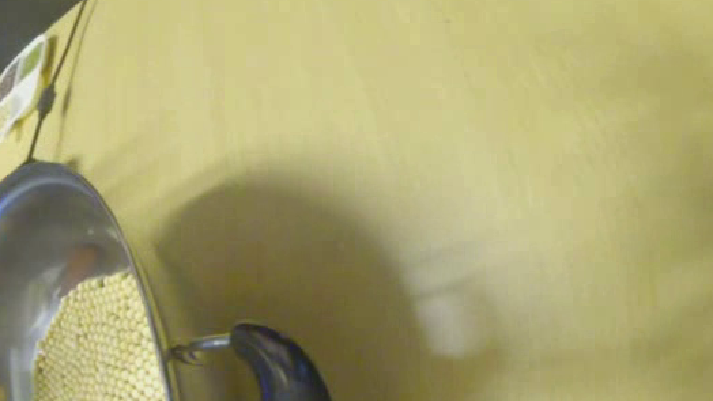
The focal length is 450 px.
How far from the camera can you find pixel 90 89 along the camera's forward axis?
302mm

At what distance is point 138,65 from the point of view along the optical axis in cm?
28.1

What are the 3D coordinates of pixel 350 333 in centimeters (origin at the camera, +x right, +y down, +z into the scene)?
(-0.1, 6.1, 17.1)

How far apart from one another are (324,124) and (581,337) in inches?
5.99

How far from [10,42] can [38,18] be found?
0.250ft

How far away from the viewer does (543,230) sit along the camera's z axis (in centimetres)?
15.4

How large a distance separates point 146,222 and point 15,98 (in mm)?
308

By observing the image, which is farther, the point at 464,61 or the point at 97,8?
the point at 97,8

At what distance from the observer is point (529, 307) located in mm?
149

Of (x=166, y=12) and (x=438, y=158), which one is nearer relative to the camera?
(x=438, y=158)

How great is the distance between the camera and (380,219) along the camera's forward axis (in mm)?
181

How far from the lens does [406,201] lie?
0.18 m

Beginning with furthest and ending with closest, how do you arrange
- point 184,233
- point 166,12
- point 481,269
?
point 166,12
point 184,233
point 481,269

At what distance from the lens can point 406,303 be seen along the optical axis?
0.547ft

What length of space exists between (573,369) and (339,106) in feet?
0.53

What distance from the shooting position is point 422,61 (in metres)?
0.19

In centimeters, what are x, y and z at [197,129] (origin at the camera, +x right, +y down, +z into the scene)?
(-8.9, -4.8, 23.5)

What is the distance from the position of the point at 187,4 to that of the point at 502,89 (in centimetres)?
23.9

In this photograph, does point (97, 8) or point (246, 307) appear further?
point (97, 8)

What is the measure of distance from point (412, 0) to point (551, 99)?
0.09 metres

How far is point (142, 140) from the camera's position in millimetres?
253

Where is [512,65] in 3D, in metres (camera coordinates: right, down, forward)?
(0.071, -0.067, 0.176)

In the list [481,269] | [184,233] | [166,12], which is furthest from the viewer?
[166,12]
